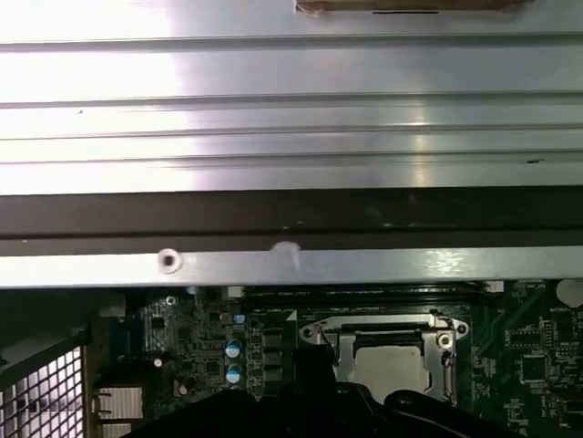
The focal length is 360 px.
Which object, the cpu @ (x=393, y=368) or the case wall @ (x=291, y=265), has more distance to the camera? Use a full sentence.
Ranking the cpu @ (x=393, y=368) and the case wall @ (x=291, y=265) by depth, the farther comes out as the cpu.
how far between the cpu @ (x=393, y=368) and the case wall @ (x=291, y=265)
Report lengths in mm. Use a full sentence.
As the crow flies, the cpu @ (x=393, y=368) to the case wall @ (x=291, y=265) is 171mm.
Depth of the point at (x=577, y=244) from the viewer? Report lengths in mm. Use a full sentence.
The depth of the point at (x=577, y=244) is 70mm.
The point at (x=545, y=391) closer than 97mm to the lens?
no
I need to know: is the point at (x=251, y=175) nearer the camera than the point at (x=276, y=240) is?
no
Guess how far the point at (x=161, y=331) is from the lens. Report lengths in mm. Use a full sentence.
The point at (x=161, y=331) has a depth from the camera of 218mm.
